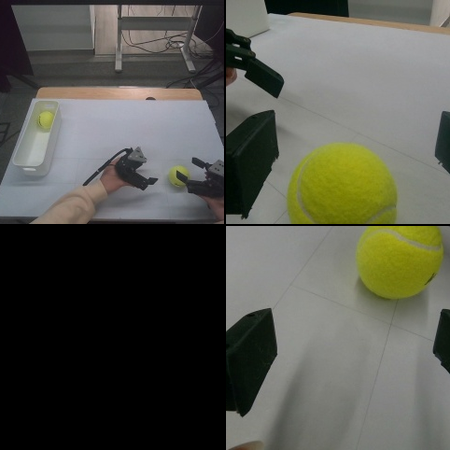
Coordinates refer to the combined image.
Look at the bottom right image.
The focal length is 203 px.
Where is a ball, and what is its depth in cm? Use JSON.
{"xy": [399, 259], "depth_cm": 13.3}
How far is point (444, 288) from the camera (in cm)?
21.0
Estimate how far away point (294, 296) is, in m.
0.168
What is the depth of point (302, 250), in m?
0.200
